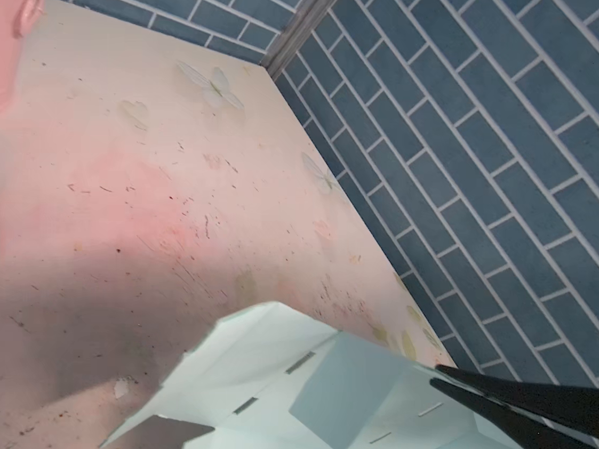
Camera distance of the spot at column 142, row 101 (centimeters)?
Depth: 40.9cm.
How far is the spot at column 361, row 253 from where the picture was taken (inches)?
24.3in, roughly.
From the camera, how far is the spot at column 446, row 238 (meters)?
0.705m.
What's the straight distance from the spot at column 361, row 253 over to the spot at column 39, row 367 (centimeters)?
Roughly 50.4cm in a straight line.
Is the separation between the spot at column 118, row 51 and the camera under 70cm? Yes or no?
yes
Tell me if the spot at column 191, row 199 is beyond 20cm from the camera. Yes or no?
yes
